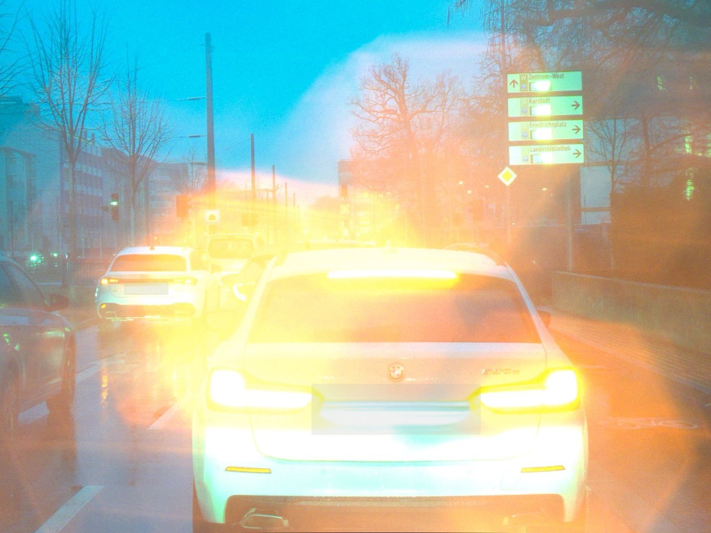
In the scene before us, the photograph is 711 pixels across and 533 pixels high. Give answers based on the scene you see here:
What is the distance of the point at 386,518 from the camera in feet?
20.6

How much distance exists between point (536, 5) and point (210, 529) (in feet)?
86.0

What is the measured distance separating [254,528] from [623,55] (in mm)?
30389

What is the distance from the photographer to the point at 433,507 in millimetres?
6292

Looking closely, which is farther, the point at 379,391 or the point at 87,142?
the point at 87,142

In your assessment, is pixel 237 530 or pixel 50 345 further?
pixel 50 345

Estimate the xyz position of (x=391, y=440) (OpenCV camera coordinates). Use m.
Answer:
(0.15, 0.72, 6.35)

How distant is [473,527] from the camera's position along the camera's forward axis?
248 inches

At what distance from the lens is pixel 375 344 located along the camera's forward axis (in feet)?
20.8

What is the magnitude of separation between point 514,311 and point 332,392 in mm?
841

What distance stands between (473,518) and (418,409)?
19.7 inches

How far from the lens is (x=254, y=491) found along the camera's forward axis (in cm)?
632

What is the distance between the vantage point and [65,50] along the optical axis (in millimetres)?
34306

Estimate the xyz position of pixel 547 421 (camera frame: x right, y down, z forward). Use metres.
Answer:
(0.80, 0.64, 6.35)

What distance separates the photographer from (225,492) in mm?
6384

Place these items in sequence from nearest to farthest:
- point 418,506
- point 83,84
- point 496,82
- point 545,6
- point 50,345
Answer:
point 418,506
point 50,345
point 545,6
point 83,84
point 496,82

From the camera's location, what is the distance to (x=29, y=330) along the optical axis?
11.1 metres

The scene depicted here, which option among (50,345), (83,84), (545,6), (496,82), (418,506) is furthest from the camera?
(496,82)

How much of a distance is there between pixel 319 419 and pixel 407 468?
419mm

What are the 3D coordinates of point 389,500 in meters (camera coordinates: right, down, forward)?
(0.14, 0.96, 6.30)

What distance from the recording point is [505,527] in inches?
247

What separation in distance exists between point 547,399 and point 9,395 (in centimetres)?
525
